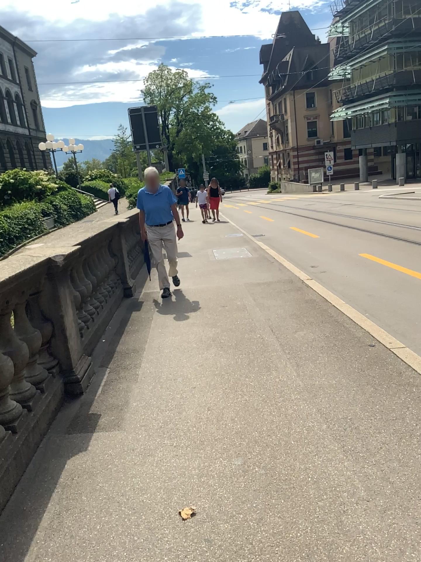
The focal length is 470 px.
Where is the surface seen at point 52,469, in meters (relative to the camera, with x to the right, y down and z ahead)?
(-0.83, 1.03, 2.49)

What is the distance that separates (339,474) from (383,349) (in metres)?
1.68

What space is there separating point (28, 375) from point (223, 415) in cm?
124

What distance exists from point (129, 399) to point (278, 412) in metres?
1.04

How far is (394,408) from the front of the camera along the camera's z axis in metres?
2.84

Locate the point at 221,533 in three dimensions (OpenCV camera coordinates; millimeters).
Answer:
(50, 1080, 1958)

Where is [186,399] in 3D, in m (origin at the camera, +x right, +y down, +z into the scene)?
(-0.16, 0.85, 3.21)

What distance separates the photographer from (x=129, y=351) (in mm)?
4215

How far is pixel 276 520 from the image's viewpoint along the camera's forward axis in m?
2.02

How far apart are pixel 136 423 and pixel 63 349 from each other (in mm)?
908

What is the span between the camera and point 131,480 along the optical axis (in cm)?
235

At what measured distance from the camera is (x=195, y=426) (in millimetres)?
2852

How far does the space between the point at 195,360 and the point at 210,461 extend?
1.45m

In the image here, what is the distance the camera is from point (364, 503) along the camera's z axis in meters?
2.08

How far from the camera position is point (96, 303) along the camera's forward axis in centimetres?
490

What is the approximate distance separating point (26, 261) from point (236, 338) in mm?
2126

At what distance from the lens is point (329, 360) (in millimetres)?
3680

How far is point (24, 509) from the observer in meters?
2.19
